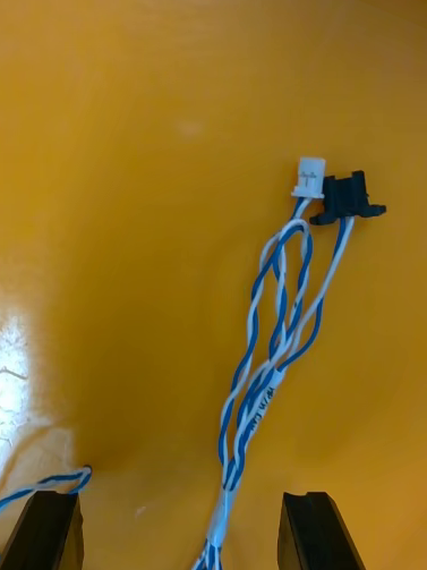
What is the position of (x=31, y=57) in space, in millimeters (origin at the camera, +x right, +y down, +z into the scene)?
(-37, -46, 88)

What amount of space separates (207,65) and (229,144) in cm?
1.6

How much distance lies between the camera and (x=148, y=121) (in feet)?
0.308

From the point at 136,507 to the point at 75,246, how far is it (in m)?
0.073

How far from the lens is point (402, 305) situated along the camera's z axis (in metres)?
0.112

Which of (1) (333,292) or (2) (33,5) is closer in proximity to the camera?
(2) (33,5)

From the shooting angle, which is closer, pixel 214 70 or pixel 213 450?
pixel 214 70

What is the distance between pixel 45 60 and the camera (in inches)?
3.48

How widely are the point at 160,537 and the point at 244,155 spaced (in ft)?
0.343

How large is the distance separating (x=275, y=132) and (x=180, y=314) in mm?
46

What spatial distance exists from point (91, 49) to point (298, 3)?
0.141 ft

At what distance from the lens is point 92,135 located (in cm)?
9.3

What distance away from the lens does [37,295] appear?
3.98 inches

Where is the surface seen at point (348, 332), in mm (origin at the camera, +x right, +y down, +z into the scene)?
(33, 12, 112)

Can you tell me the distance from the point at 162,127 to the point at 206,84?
13 millimetres

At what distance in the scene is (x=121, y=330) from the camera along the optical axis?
0.345 ft

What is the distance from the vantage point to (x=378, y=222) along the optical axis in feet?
0.346

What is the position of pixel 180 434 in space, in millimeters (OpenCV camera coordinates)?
(-9, 39, 115)

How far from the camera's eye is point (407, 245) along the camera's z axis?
0.108 metres

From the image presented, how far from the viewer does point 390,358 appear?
0.379ft

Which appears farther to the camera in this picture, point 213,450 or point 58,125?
point 213,450
